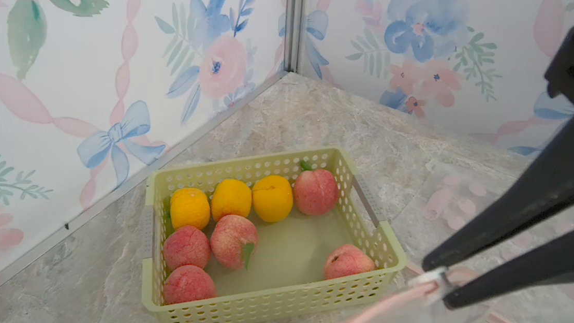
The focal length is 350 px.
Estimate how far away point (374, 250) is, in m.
0.45
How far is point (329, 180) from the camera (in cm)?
50.9
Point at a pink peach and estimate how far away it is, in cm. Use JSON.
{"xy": [234, 235], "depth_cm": 44.8}
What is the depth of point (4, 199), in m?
0.48
